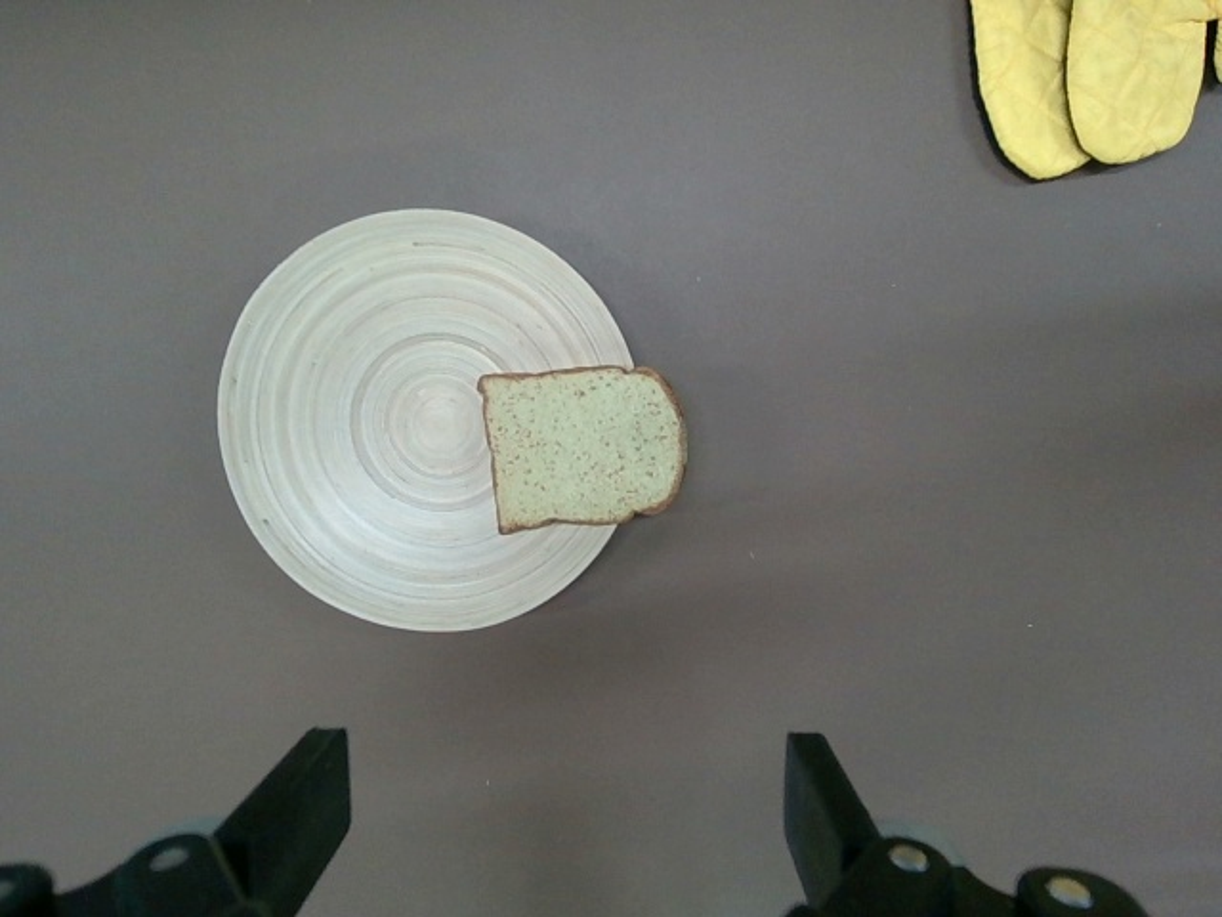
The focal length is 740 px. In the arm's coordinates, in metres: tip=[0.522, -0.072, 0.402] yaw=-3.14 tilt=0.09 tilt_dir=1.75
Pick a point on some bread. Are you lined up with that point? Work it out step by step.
Bread: pixel (587, 444)
Going straight down, the gripper lands at: (594, 466)
Offset right in the image ≈ -0.005 m
Offset up in the image ≈ 0.015 m
Image right, in the arm's axes = (cos(yaw), sin(yaw)) = (cos(-3.14), sin(-3.14)) = (-1.000, -0.002)
Image up, in the arm's axes = (-sin(yaw), cos(yaw)) = (0.002, -1.000)
Move = offset right × image right + offset up × image up = -0.005 × (-1.000, -0.002) + 0.015 × (0.002, -1.000) = (0.005, -0.015) m
Target = tip + move = (0.522, -0.072) + (0.005, -0.015) = (0.527, -0.087) m
Distance to move = √(0.005² + (-0.015)²) = 0.016 m
Lined up (within 0.02 m)? 0.016 < 0.02, so yes
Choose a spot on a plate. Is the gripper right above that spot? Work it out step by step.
Plate: pixel (354, 449)
Going straight down, the gripper lands at: (594, 466)
Offset right in the image ≈ -0.179 m
Offset up in the image ≈ 0.009 m
Image right, in the arm's axes = (cos(yaw), sin(yaw)) = (cos(-3.14), sin(-3.14)) = (-1.000, -0.002)
Image up, in the arm's axes = (-sin(yaw), cos(yaw)) = (0.002, -1.000)
Move = offset right × image right + offset up × image up = -0.179 × (-1.000, -0.002) + 0.009 × (0.002, -1.000) = (0.179, -0.009) m
Target = tip + move = (0.522, -0.072) + (0.179, -0.009) = (0.701, -0.081) m
Distance to move = √(0.179² + (-0.009)²) = 0.179 m
Lined up (within 0.02 m)? 0.179 ≥ 0.02, so no
